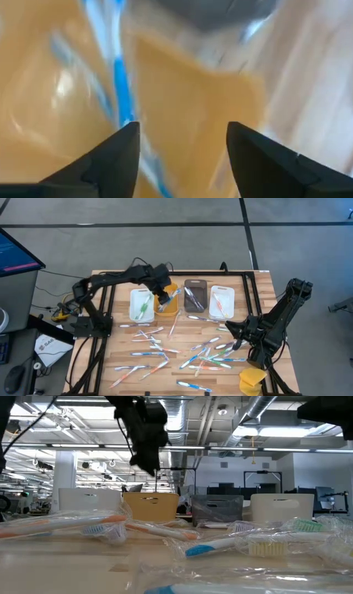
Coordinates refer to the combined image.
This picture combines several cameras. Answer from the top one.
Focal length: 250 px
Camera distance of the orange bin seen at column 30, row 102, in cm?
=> 21.4 cm or so.
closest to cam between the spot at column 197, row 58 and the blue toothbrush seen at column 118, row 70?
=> I'd say the blue toothbrush seen at column 118, row 70.
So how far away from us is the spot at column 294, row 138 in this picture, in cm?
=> It's 29.8 cm away.
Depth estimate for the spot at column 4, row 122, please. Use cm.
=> Approximately 20.7 cm.
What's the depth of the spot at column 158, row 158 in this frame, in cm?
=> About 24.1 cm.
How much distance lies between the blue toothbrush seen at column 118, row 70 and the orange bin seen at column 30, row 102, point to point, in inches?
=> Straight line: 3.5 in.
